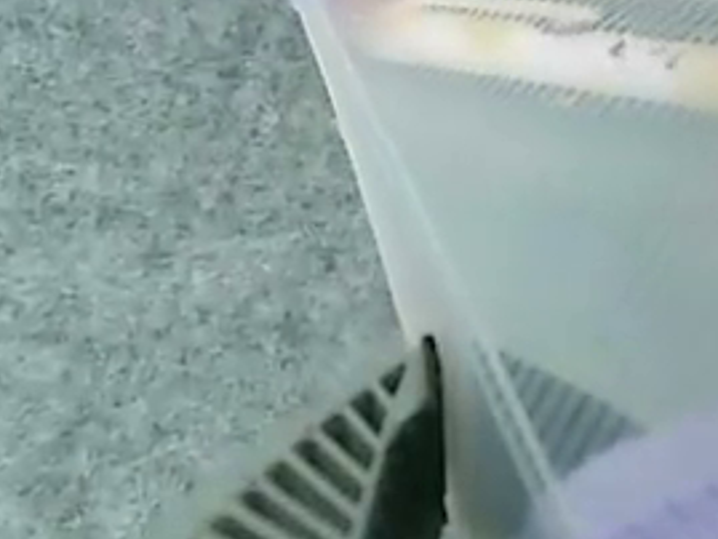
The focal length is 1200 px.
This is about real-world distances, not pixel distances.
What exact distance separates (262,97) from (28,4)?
0.172 feet

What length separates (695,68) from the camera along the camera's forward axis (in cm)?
21.6

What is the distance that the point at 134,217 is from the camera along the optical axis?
0.268 meters

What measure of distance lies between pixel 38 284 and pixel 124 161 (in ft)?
0.102

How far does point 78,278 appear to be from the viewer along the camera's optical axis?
0.269m

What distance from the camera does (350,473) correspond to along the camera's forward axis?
0.112 metres

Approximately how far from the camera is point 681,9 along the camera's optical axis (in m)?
0.224

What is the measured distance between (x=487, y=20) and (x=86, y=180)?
9.6cm

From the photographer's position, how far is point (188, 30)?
26.7 centimetres

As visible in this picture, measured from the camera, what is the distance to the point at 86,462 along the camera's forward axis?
27.0cm

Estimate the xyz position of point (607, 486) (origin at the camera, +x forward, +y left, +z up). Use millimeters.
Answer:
(101, -21, -18)

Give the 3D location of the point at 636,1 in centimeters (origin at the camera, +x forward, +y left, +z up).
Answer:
(22.6, -5.3, 5.2)

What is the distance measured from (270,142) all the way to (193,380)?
5.3cm

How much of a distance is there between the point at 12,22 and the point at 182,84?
0.037 meters

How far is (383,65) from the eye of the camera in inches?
8.67

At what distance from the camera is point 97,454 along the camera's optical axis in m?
0.269

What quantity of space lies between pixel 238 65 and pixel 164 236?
0.040m

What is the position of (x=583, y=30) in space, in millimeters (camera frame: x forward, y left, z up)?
(222, -42, 45)
